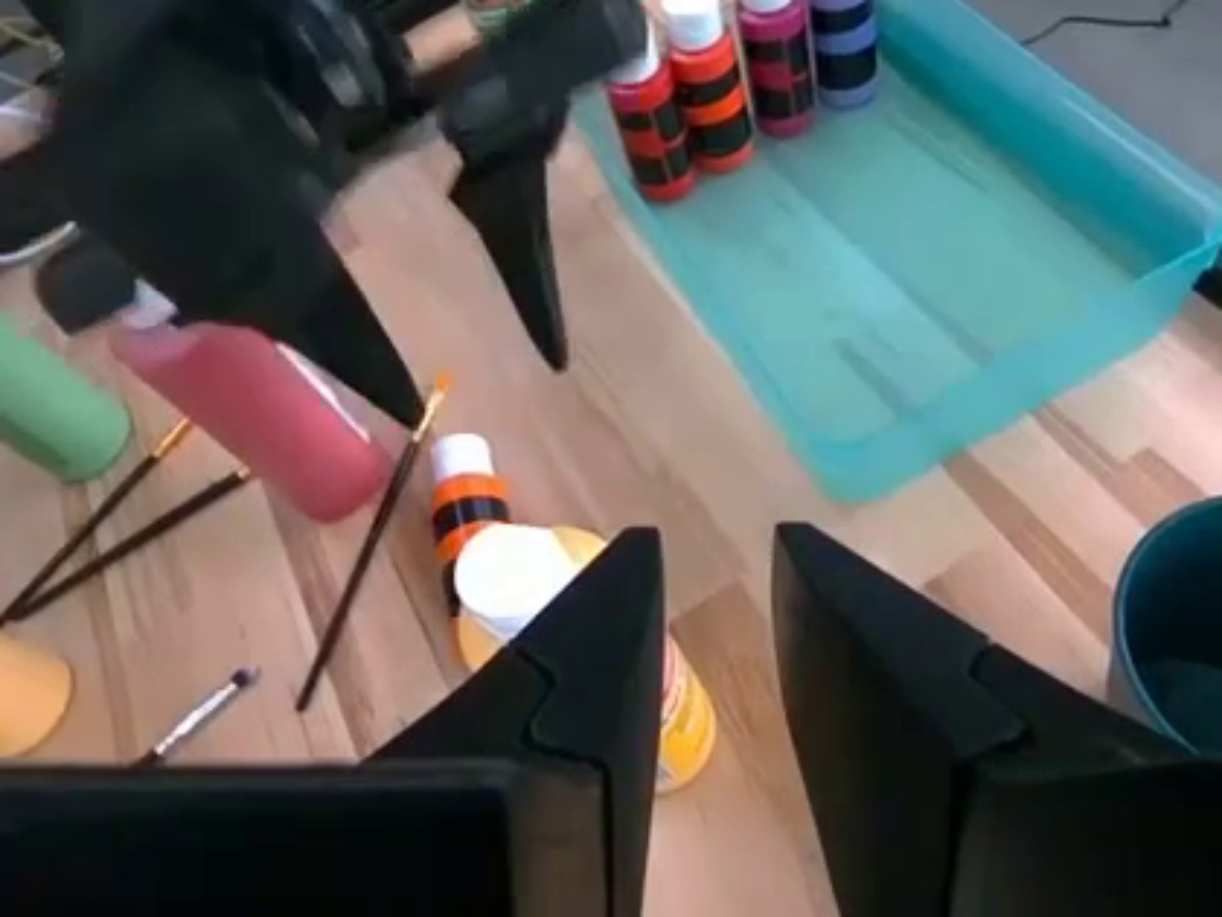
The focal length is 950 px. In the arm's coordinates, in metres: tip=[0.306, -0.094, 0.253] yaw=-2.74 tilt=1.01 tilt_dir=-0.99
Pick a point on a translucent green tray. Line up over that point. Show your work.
Translucent green tray: at (1063, 225)
Where the gripper would land: (886, 892)
Error right in the picture: about 0.120 m
Error up in the picture: about 0.270 m
Picture right, in the arm's axes = (cos(yaw), sin(yaw)) = (cos(-2.74), sin(-2.74)) = (-0.920, -0.391)
Picture up, in the arm's axes = (-sin(yaw), cos(yaw)) = (0.391, -0.920)
Move = error right * picture right + error up * picture up = 0.120 * (-0.920, -0.391) + 0.270 * (0.391, -0.920) = (-0.005, -0.295) m
Target = tip + move = (0.306, -0.094) + (-0.005, -0.295) = (0.301, -0.389) m
Length of the move = sqrt((-0.005)^2 + (-0.295)^2) = 0.295 m
Already lined up (within 0.02 m)? 0.295 >= 0.02, so no
